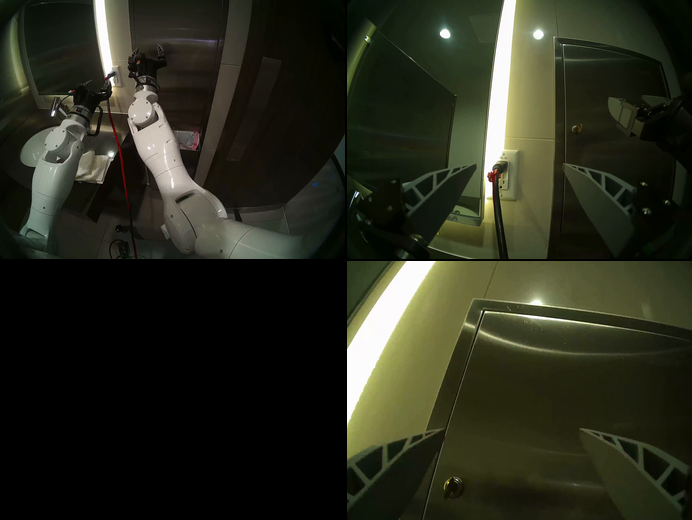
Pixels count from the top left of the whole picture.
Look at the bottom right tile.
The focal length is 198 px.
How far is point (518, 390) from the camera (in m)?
0.252
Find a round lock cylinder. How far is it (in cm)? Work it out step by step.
Position in the image: (455, 488)
Endpoints: (453, 476), (453, 498)
Size in pixels = 498 − 476 = 22 px
Real size ≈ 2.3 cm
Distance from the camera = focal length × real size / size in pixels = 198 × 2.3 / 22 = 20.7 cm
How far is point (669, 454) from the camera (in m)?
0.208
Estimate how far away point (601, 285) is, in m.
0.345
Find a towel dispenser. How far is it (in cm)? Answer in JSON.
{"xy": [565, 403], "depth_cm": 24.2}
